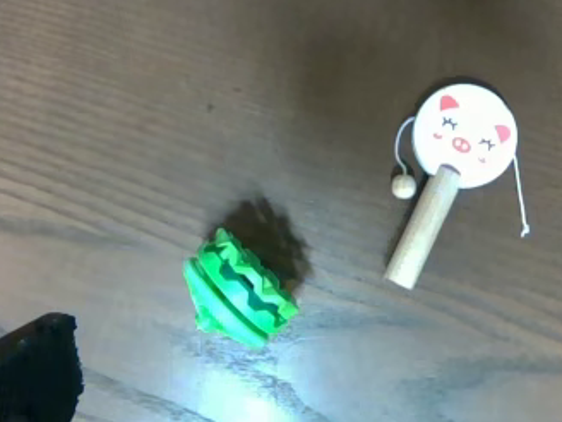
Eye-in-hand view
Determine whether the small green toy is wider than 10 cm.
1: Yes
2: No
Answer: 2: No
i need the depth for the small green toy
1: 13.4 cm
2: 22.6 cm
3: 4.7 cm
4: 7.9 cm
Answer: 2: 22.6 cm
